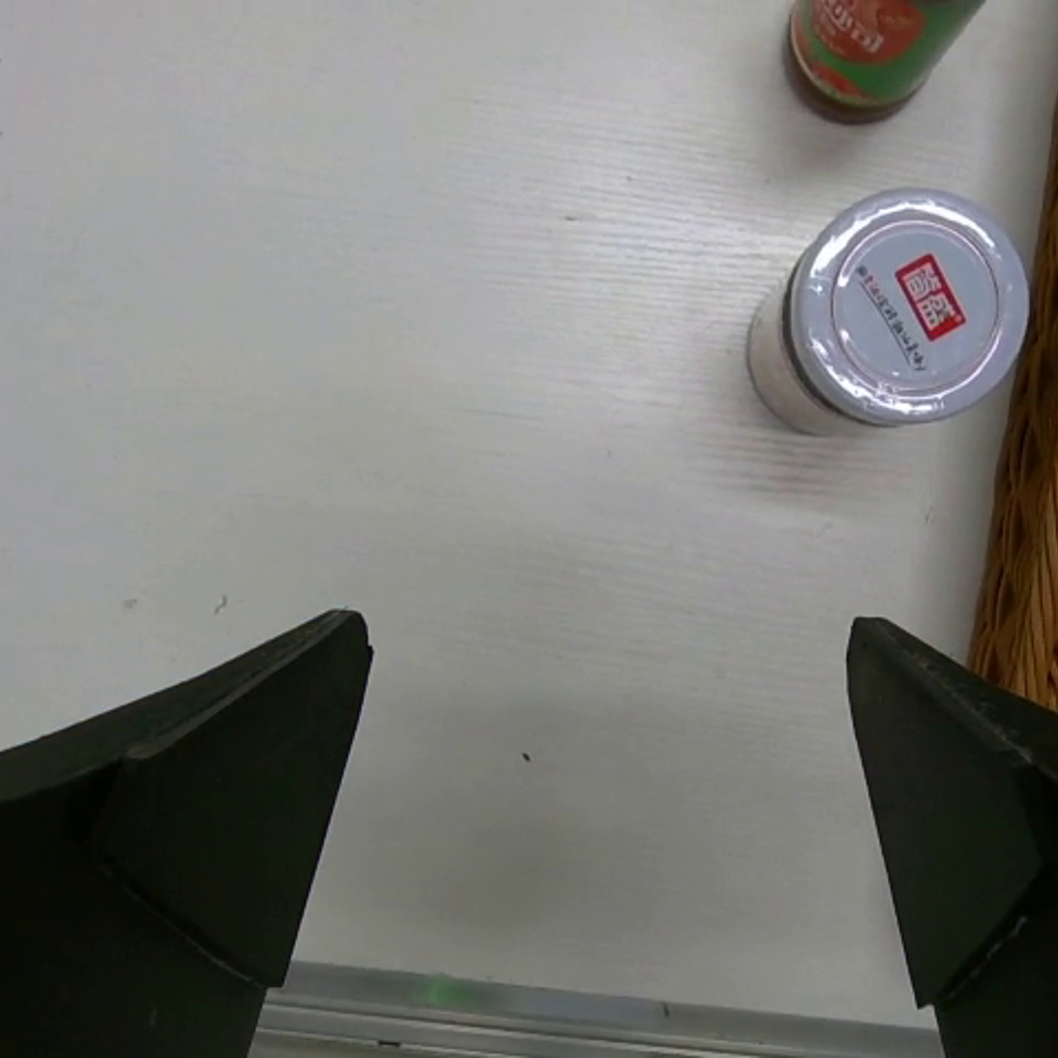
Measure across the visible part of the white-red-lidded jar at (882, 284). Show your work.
Actual size: about 5.9 cm
Edge pixels: (872, 198), (900, 423)
Apparent size = sqrt((900 - 872)^2 + (423 - 198)^2) = 227 px
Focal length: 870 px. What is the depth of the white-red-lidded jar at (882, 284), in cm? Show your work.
Depth = focal length * actual size / apparent size = 870 * 5.9 / 227 = 22.6 cm
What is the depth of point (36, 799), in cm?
7.0
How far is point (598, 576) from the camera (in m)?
0.325
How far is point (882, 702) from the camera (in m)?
0.129
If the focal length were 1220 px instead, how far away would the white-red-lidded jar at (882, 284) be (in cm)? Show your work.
Depth = focal length * actual size / apparent size = 1220 * 5.9 / 227 = 31.7 cm
